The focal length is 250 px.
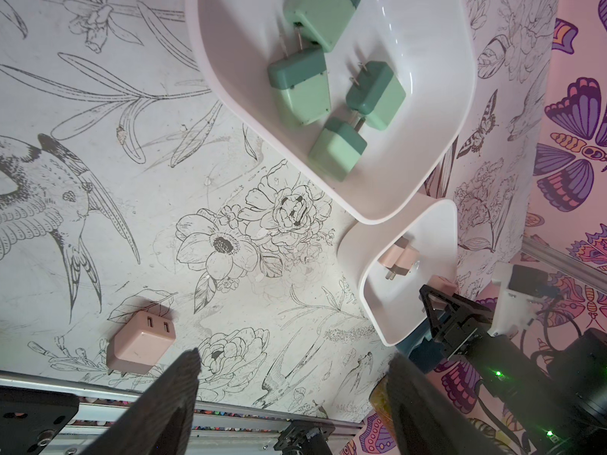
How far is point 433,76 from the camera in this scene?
0.256 metres

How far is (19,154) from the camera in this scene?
0.151 m

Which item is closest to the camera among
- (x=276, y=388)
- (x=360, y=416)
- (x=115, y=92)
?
(x=115, y=92)

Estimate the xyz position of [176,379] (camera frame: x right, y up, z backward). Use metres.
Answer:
(-0.039, -0.044, -0.078)

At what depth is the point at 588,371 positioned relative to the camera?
0.254 m

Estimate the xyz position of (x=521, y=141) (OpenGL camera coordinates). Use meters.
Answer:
(0.408, 0.151, -0.490)

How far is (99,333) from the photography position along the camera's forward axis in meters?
0.231

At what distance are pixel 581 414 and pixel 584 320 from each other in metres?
0.667

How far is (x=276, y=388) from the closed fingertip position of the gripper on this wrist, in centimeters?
40.4

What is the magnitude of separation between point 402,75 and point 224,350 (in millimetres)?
367

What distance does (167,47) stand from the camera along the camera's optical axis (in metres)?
0.165

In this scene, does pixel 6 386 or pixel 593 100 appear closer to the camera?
pixel 6 386

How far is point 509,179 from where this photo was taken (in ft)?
1.768

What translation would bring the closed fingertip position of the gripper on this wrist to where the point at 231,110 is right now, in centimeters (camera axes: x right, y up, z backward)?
(-3.7, 11.0, -4.5)

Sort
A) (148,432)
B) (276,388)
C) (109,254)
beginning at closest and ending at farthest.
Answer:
(148,432)
(109,254)
(276,388)

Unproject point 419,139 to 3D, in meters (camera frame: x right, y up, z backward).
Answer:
(0.125, 0.089, -0.279)

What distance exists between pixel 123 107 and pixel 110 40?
0.036 meters

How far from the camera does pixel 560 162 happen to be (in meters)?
0.568

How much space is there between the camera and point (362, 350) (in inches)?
21.59

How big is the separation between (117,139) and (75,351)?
18.8 cm

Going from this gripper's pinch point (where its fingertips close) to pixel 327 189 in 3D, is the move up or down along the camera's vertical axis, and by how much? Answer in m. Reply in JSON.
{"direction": "up", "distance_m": 0.078}

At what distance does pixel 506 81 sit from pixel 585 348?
33.3 cm

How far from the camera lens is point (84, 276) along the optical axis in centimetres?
20.2

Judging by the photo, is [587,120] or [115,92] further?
[587,120]

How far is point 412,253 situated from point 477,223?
263 mm

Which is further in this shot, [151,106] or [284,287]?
[284,287]

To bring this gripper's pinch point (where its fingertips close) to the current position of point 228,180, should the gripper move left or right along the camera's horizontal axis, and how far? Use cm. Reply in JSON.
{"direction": "left", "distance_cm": 6.6}
